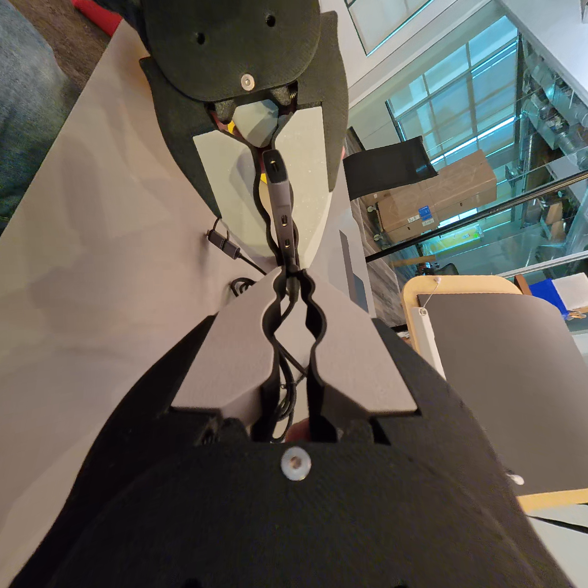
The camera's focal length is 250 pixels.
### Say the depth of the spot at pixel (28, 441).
153 mm

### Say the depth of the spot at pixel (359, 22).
3778 mm

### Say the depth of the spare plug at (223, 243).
314 mm

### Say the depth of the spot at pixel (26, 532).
142 mm

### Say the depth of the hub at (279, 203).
117 mm

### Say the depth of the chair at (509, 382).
379 mm

